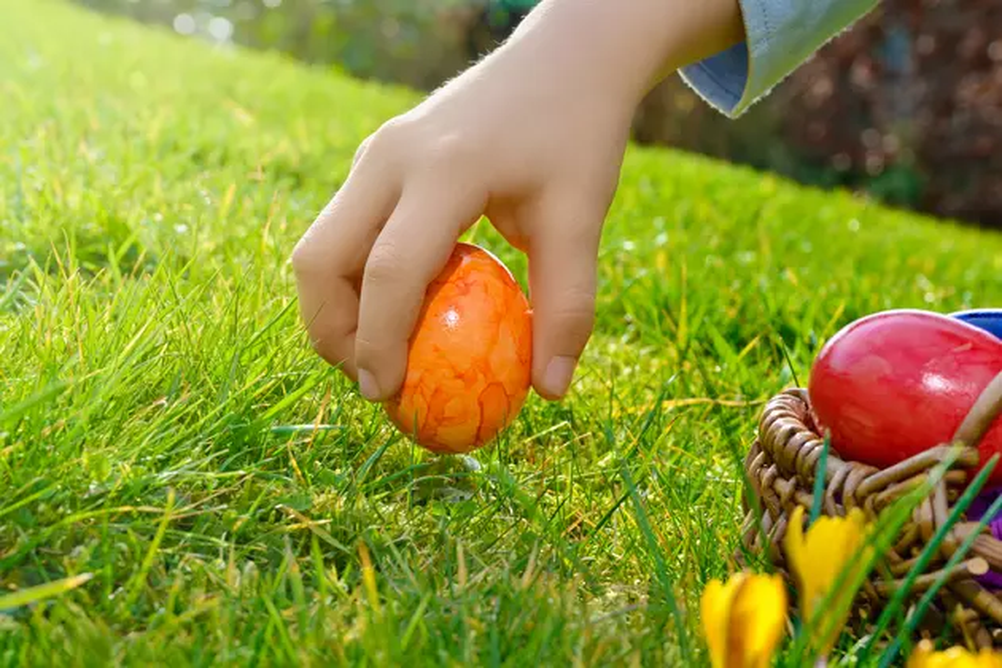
Question: the depth at the spot at x=974, y=366? Use a full sentence.
Answer: The estimated depth of the spot at x=974, y=366 from the camera is 0.532 metres.

Question: Which one's nearer, the spot at x=622, y=552 or the yellow flower at x=824, y=570? Use a full sentence.
Answer: The spot at x=622, y=552 and the yellow flower at x=824, y=570 differ in depth, and the closer of them is the yellow flower at x=824, y=570.

Question: How far is the spot at x=853, y=560 from me, looking through this camera? Use a full sentence.
Answer: The scene depth at the spot at x=853, y=560 is 0.452 metres.

Question: I want to know how far the spot at x=131, y=528 is from the yellow flower at x=824, y=570. Use a full sentence.
Answer: The Euclidean distance from the spot at x=131, y=528 to the yellow flower at x=824, y=570 measures 0.190 metres.

Question: Guess how far the spot at x=131, y=528 is from the lens. Use a full sentence.
Answer: The spot at x=131, y=528 appears at a camera distance of 0.510 metres.

